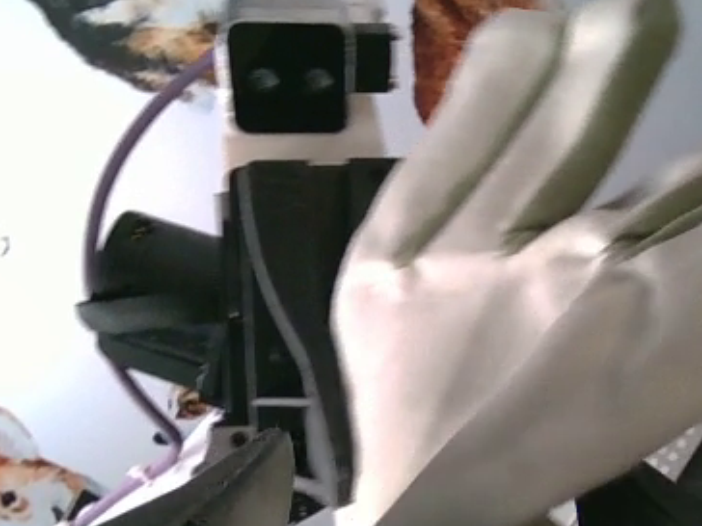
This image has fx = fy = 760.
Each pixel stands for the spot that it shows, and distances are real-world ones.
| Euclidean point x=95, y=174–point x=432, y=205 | 64.5 cm. |
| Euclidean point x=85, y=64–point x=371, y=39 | 54.1 cm. |
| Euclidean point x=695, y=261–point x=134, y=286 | 26.4 cm. |
